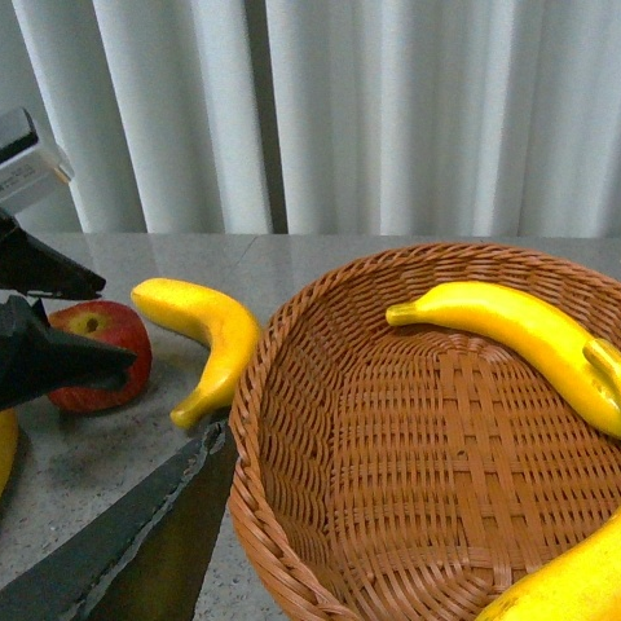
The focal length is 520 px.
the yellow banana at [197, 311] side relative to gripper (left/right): Left
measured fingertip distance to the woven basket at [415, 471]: 190 mm
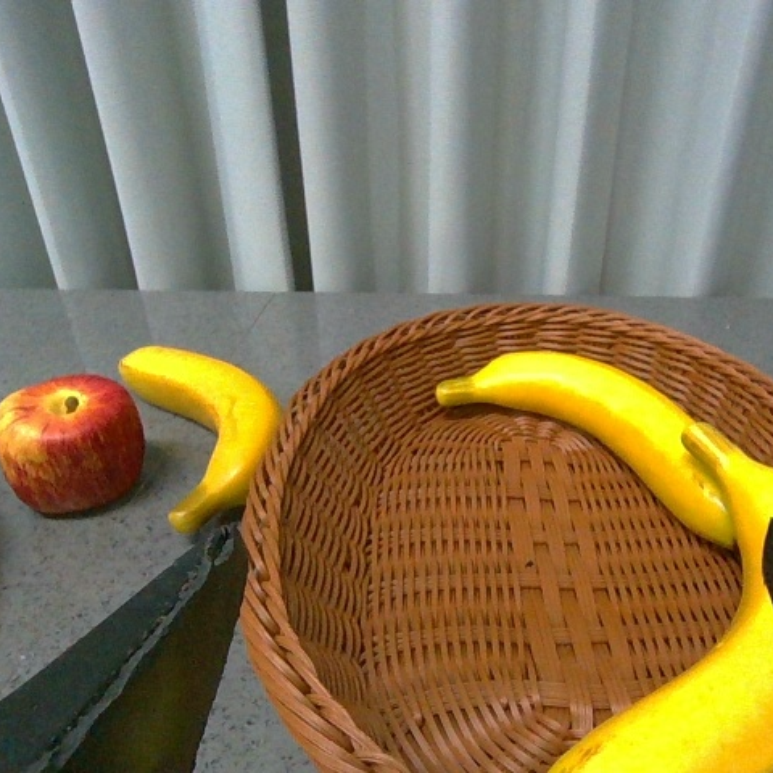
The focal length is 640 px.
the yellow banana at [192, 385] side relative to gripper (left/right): Left
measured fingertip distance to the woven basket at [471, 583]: 192 mm
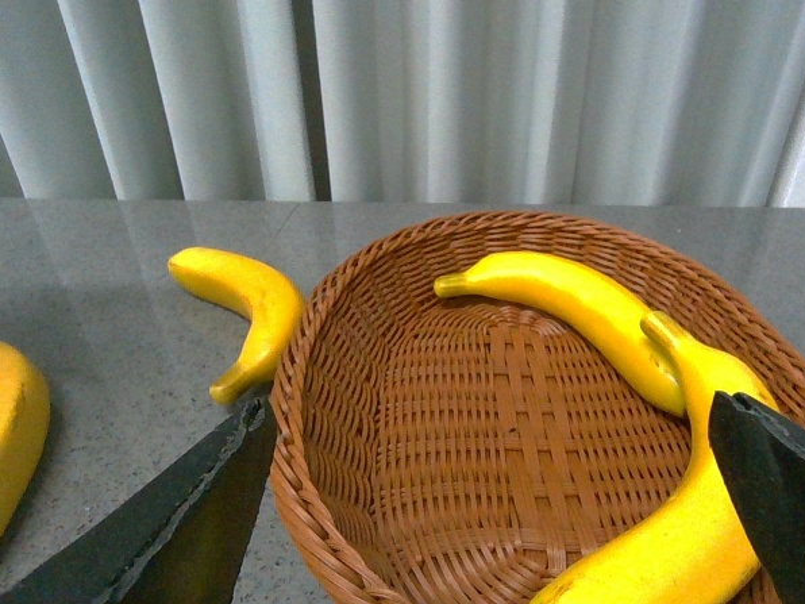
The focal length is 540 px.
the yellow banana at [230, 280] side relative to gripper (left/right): Left
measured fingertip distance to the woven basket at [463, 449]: 191 mm
